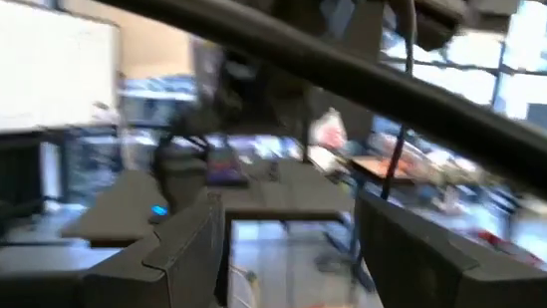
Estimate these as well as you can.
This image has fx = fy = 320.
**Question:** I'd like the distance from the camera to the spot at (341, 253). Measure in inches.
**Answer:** 98.4 inches

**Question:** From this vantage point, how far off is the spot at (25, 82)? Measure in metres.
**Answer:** 2.144 metres

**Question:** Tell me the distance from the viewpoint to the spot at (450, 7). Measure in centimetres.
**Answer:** 16.6 centimetres

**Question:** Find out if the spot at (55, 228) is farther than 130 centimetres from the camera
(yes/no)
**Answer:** Yes

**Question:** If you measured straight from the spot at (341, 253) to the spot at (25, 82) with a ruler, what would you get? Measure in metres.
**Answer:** 2.600 metres

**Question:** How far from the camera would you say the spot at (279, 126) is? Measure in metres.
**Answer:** 0.297 metres

